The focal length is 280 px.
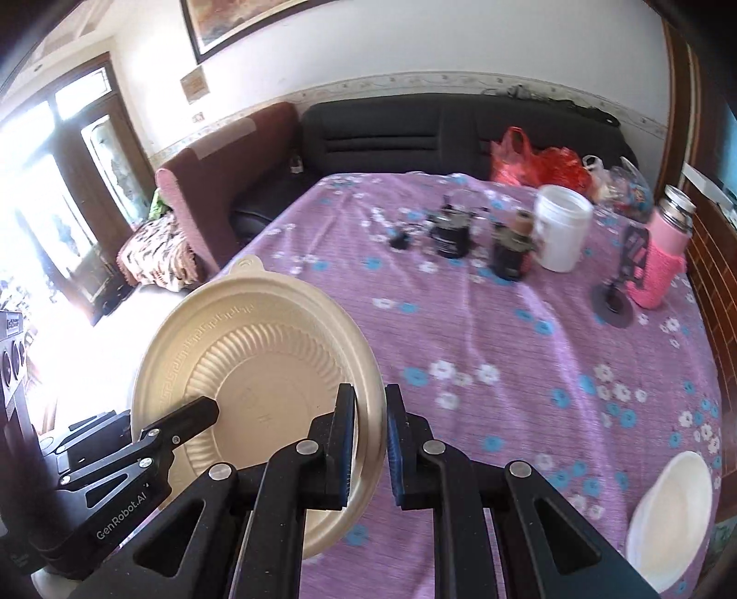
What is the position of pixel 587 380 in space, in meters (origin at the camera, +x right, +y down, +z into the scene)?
(0.252, 0.071, 0.240)

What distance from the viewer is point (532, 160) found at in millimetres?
787

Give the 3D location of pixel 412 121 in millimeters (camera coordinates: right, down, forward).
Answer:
(242, -979, 1146)

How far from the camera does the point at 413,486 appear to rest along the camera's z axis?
0.07m

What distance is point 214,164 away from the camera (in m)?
1.10

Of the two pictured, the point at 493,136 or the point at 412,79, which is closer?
the point at 493,136

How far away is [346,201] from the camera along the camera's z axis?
571 mm

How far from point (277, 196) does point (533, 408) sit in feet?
4.61

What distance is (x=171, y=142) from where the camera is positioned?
193.5 centimetres

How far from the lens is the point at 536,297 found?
31.6cm

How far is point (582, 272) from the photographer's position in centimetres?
33.7

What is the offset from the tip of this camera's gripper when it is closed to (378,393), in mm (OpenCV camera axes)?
(5, -7, -21)

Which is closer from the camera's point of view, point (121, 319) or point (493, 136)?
point (493, 136)

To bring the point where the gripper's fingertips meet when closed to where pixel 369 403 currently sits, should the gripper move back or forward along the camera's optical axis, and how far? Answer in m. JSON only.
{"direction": "back", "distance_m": 0.023}

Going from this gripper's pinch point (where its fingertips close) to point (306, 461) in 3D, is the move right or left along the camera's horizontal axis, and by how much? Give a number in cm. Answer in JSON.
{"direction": "left", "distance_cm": 1.7}

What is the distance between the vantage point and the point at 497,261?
13.77 inches

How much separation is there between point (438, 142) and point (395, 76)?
20.62 inches

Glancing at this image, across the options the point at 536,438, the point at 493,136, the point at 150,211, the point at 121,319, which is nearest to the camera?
the point at 536,438

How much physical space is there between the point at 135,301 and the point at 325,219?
2.41 m

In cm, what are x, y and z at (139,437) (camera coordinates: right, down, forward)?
(-13.2, 7.0, 11.6)

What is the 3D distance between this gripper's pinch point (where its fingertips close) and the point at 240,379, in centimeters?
8.7

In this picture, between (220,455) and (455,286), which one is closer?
(220,455)

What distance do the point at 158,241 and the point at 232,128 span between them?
1052 mm

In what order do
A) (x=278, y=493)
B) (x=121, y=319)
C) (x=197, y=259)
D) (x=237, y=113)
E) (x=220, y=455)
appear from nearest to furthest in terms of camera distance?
(x=278, y=493)
(x=220, y=455)
(x=197, y=259)
(x=237, y=113)
(x=121, y=319)

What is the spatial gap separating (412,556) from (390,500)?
2.38 inches

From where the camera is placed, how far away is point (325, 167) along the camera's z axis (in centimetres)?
141.5

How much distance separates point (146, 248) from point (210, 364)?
7.257 ft
